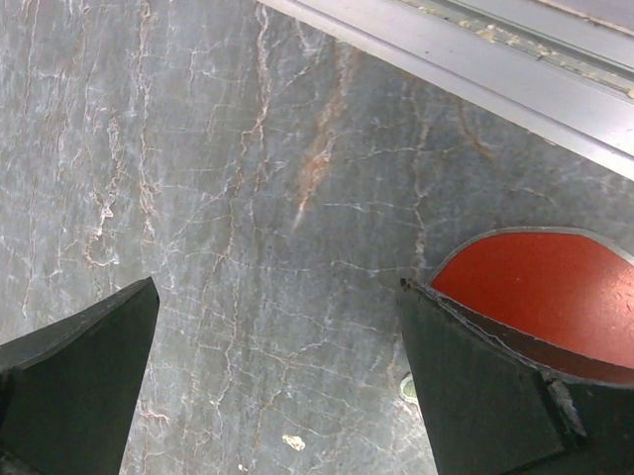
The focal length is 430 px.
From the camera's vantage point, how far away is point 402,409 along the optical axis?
0.160 m

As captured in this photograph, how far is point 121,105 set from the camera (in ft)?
0.690

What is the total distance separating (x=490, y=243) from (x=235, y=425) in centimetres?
13.6

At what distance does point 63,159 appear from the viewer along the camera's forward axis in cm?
23.3

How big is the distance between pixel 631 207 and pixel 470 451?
8.4cm

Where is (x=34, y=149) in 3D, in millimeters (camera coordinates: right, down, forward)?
(-172, -53, 245)

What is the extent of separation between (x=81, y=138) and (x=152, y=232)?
0.073 metres

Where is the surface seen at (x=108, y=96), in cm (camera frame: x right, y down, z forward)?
(-10.8, -7.3, 21.3)

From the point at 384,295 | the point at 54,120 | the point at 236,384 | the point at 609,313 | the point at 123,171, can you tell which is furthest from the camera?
the point at 54,120

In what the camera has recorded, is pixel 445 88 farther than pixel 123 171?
No

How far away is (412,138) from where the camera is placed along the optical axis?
15.1 centimetres

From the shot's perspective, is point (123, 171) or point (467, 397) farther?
point (123, 171)

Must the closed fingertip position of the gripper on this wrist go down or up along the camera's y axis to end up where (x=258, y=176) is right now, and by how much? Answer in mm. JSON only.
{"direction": "up", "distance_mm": 43}

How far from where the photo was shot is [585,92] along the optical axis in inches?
5.09

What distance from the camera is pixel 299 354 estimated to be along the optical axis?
177mm

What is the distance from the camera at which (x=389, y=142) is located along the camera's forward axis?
0.507 ft

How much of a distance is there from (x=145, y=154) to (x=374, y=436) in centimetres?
16.4

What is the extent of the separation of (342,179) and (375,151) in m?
0.016

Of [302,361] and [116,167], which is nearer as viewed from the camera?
[302,361]

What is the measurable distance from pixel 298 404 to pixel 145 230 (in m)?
0.112

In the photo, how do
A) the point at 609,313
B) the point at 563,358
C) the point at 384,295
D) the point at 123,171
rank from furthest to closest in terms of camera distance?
the point at 123,171 > the point at 384,295 > the point at 609,313 > the point at 563,358

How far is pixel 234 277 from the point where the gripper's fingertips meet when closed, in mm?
45

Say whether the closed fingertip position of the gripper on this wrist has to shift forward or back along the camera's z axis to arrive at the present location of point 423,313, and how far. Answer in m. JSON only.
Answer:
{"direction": "back", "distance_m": 0.023}

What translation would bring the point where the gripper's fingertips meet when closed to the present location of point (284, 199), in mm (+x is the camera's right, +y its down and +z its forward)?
(1, -33, 25)

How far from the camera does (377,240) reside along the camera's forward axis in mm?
159

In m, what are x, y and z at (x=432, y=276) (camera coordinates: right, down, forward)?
(0.040, 0.014, 0.152)

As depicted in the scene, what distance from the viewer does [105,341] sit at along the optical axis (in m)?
0.101
